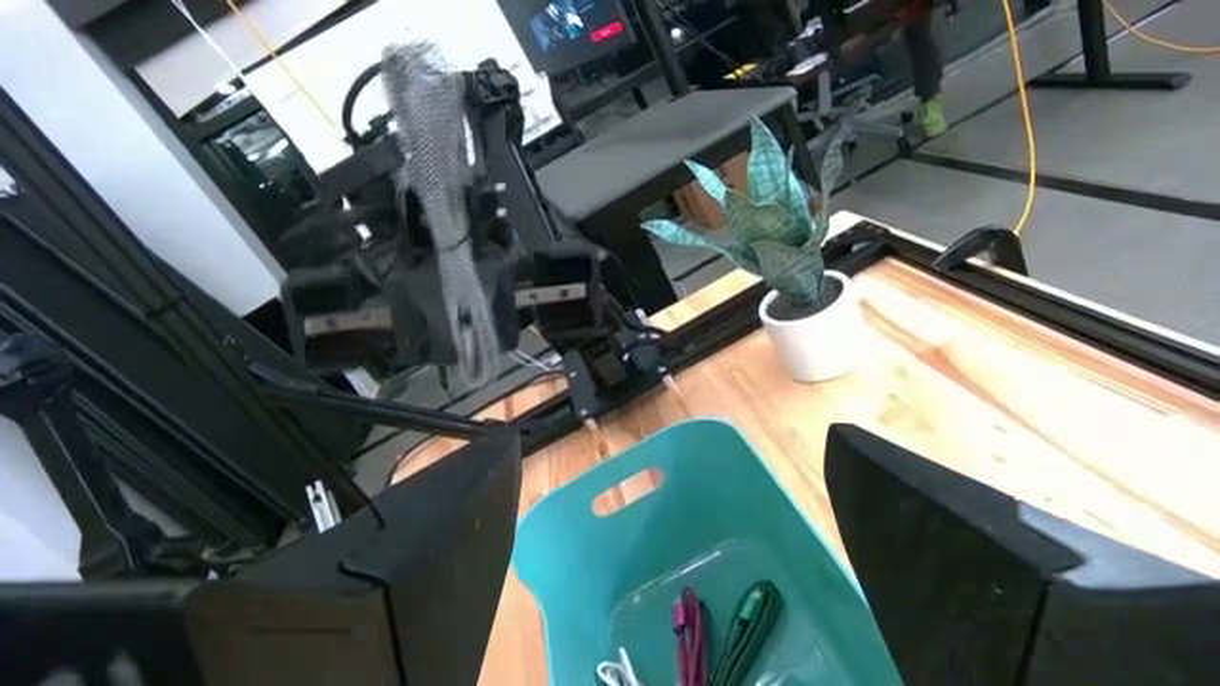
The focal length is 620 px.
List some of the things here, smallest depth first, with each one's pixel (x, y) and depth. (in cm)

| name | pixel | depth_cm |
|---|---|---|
| green cable bundle | [755, 616] | 42.3 |
| purple cable bundle | [689, 614] | 44.6 |
| teal plastic bin | [719, 523] | 48.6 |
| potted snake plant | [776, 229] | 54.2 |

